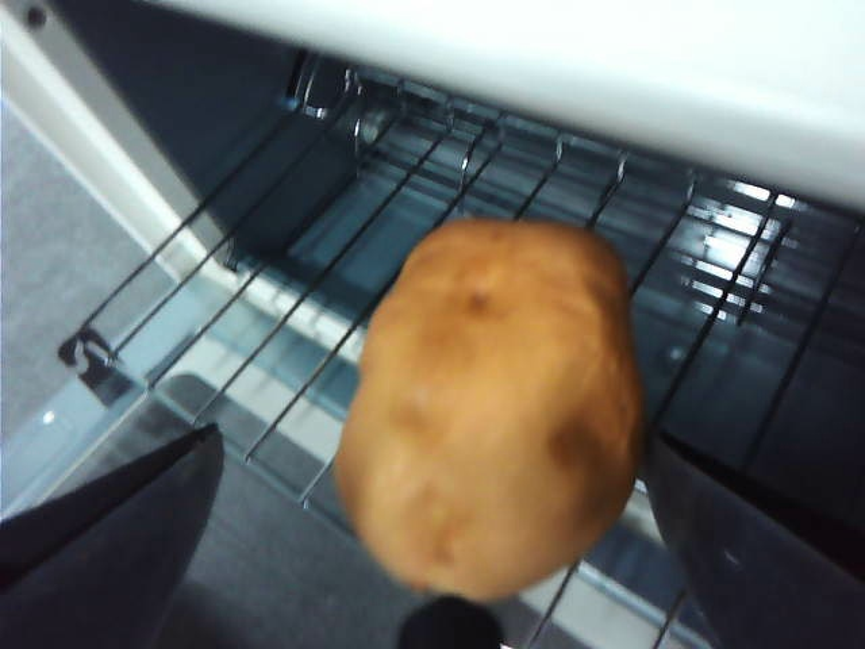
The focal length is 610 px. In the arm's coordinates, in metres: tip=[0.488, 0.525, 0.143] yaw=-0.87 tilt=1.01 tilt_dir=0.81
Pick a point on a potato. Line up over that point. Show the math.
Potato: pixel (493, 407)
Spot straight below the gripper: (442, 440)
Offset right in the picture ≈ 0.012 m
Offset up in the picture ≈ -0.004 m
Picture right, in the arm's axes = (cos(yaw), sin(yaw)) = (cos(-0.87), sin(-0.87)) = (0.645, -0.764)
Picture up, in the arm's axes = (-sin(yaw), cos(yaw)) = (0.764, 0.645)
Move = offset right * picture right + offset up * picture up = 0.012 * (0.645, -0.764) + (-0.004) * (0.764, 0.645) = (0.005, -0.012) m
Goal = tip + move = (0.488, 0.525) + (0.005, -0.012) = (0.493, 0.513) m
Length of the move = sqrt(0.005^2 + (-0.012)^2) = 0.013 m
Lined up before moving (within 0.02 m)? 0.013 < 0.02, so yes
